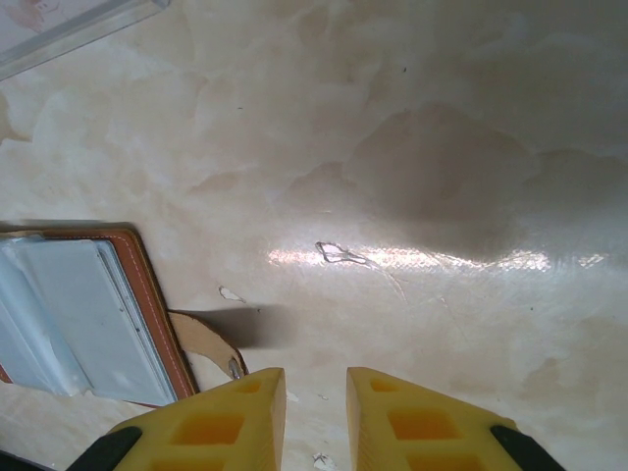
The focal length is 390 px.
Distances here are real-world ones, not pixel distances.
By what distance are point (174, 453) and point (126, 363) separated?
0.499 feet

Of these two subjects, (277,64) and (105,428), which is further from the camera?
(105,428)

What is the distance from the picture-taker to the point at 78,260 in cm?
16.2

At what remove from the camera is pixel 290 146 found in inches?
4.63

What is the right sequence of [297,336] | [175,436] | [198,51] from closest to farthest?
[175,436] → [198,51] → [297,336]

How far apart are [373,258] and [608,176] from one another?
6.5cm

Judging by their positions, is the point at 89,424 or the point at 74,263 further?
the point at 89,424

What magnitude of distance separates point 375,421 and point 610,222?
0.257ft

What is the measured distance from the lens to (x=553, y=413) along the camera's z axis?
4.91 inches

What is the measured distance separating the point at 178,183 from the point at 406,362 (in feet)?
0.344

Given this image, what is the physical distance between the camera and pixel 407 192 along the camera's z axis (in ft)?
0.363

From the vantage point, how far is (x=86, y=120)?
0.143 metres

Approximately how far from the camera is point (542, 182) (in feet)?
0.317

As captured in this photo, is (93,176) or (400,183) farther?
(93,176)

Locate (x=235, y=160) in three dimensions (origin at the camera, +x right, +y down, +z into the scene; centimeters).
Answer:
(-2.6, -2.6, 12.7)

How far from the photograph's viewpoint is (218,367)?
180 mm

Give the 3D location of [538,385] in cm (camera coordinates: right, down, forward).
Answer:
(7.2, 4.7, 12.2)

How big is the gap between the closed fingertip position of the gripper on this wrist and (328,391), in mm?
72

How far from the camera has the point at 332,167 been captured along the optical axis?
0.380 ft

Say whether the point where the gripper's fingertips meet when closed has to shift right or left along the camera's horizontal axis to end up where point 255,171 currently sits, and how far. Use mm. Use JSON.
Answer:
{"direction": "left", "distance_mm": 20}

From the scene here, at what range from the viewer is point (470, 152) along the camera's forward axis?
0.100m

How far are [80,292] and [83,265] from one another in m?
0.018

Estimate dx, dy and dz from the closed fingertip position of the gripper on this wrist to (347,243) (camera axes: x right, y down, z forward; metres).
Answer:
(0.010, -0.034, 0.032)

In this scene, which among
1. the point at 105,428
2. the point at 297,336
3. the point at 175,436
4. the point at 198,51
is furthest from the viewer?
the point at 105,428

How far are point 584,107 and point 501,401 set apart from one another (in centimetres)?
9.6

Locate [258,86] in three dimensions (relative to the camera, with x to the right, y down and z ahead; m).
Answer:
(-0.016, -0.045, 0.113)

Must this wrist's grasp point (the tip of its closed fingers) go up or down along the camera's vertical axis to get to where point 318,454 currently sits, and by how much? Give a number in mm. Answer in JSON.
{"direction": "down", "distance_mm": 67}
